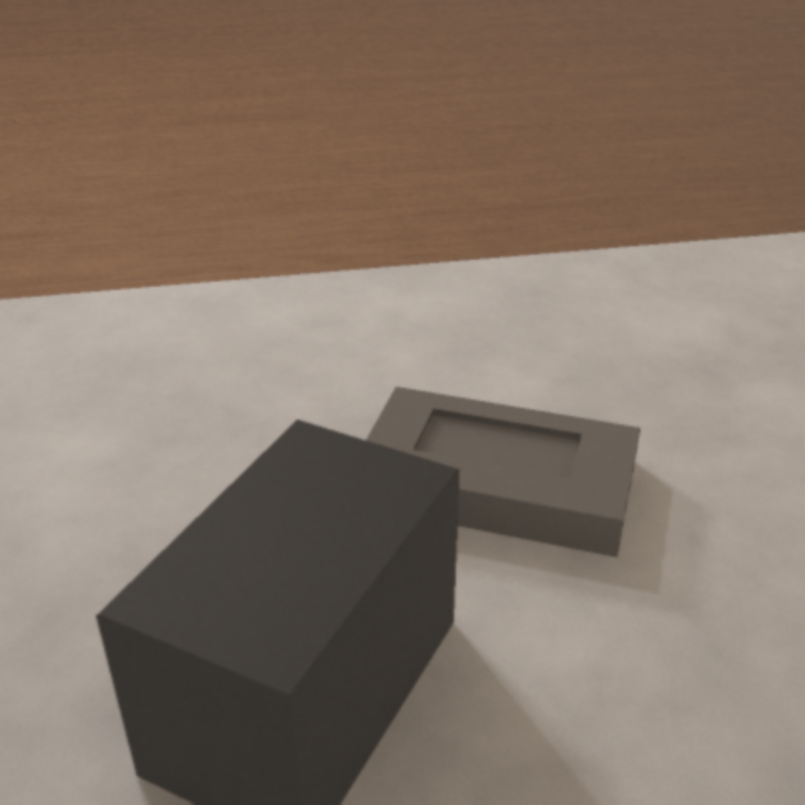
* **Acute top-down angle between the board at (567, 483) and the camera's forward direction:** 73°
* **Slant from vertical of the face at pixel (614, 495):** 90°
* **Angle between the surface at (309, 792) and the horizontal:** 90°
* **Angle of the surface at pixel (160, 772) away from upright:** 0°
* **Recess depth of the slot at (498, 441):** 4 mm
